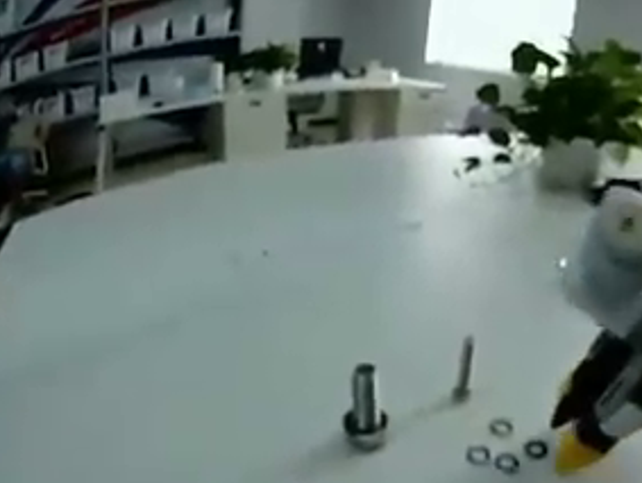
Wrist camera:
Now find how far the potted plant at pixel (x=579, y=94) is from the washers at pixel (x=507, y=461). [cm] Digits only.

83.1

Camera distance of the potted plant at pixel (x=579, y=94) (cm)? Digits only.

86.8

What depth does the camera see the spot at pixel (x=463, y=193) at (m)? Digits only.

0.897

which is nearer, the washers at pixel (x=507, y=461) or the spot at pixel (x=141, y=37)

washers at pixel (x=507, y=461)

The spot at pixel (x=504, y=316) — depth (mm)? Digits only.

497

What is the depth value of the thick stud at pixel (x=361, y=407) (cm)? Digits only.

32.8

